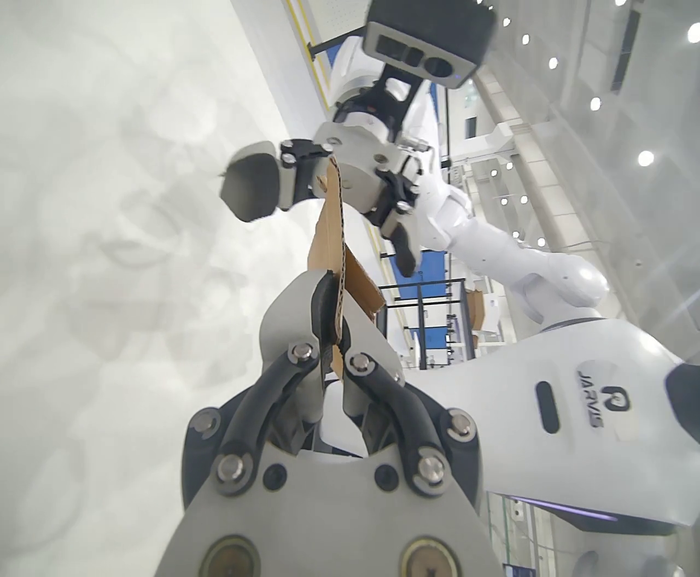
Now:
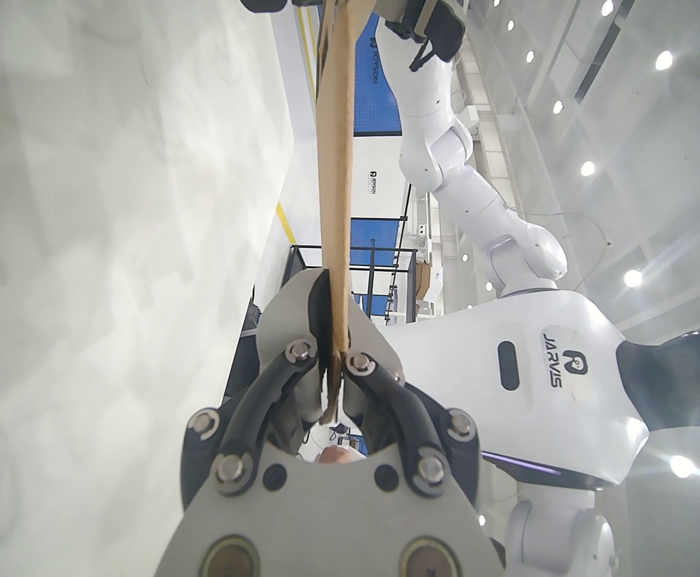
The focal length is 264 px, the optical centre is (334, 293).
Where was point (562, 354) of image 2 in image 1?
[600, 391]
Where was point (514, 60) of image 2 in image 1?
[537, 71]
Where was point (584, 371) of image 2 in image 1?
[626, 408]
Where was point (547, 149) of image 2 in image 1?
[595, 148]
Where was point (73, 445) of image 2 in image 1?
[163, 492]
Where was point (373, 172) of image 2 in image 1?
hidden
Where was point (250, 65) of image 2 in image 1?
hidden
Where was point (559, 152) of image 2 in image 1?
[610, 147]
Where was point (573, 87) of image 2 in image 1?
[607, 81]
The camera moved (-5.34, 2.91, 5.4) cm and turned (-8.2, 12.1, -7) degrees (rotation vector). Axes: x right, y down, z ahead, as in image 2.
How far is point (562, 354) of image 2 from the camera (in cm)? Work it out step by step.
Match in image 1: (600, 391)
Lens distortion: too large to triangulate
Estimated depth ≈ 33.4 cm
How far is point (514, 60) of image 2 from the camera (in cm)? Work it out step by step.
Match in image 1: (537, 71)
Lens distortion: too large to triangulate
Estimated depth ≈ 439.6 cm
